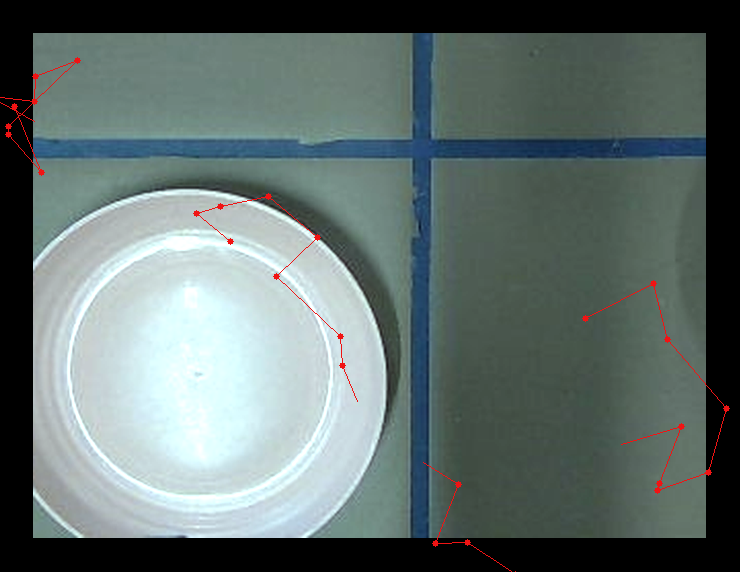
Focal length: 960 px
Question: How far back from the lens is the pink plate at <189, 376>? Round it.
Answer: 53 cm

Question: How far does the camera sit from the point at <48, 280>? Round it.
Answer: 51 cm

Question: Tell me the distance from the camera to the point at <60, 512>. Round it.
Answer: 53 cm

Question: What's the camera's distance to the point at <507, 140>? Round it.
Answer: 50 cm

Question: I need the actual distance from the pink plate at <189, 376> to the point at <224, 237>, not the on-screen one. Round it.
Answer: 8 cm

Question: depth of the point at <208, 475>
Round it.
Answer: 54 cm

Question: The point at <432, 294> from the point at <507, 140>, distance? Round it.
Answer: 9 cm

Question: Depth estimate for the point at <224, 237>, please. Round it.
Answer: 51 cm

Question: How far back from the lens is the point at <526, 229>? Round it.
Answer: 51 cm

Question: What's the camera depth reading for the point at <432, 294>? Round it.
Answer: 52 cm

